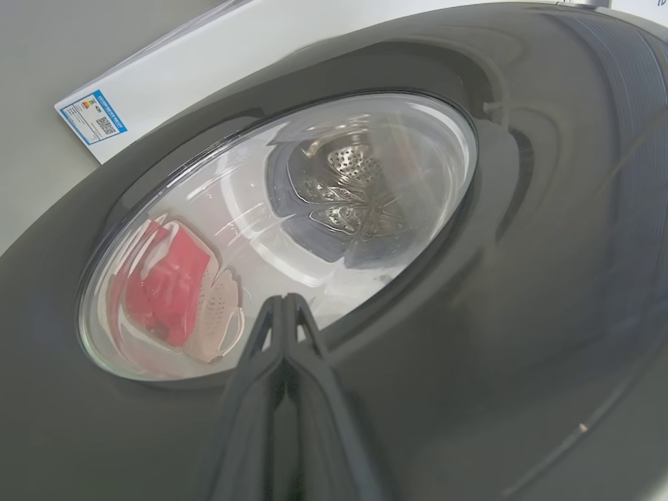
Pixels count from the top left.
Question: What is the depth value of the surface at (302, 18)?
Options: 72.0 centimetres | 33.7 centimetres | 153.8 centimetres
Answer: 33.7 centimetres

Question: What is the depth value of the surface at (146, 80)?
Options: 19.6 centimetres | 42.2 centimetres | 9.1 centimetres | 4.2 centimetres
Answer: 42.2 centimetres

Question: What is the depth value of the surface at (70, 57)?
Options: 79.6 centimetres | 45.0 centimetres
Answer: 45.0 centimetres

Question: What is the depth value of the blue label located at (93, 117)?
Options: 16.1 centimetres | 28.1 centimetres | 48.9 centimetres | 85.3 centimetres
Answer: 48.9 centimetres

Question: What is the depth value of the surface at (26, 120)?
Options: 42.1 centimetres | 22.0 centimetres
Answer: 42.1 centimetres

Question: What is the depth value of the surface at (246, 57)?
Options: 53.8 centimetres | 77.3 centimetres | 37.5 centimetres
Answer: 37.5 centimetres

Question: How far does the surface at (78, 134) lie from the point of view of this shot?
Options: 102.2 centimetres | 436.5 centimetres | 49.4 centimetres | 211.2 centimetres
Answer: 49.4 centimetres

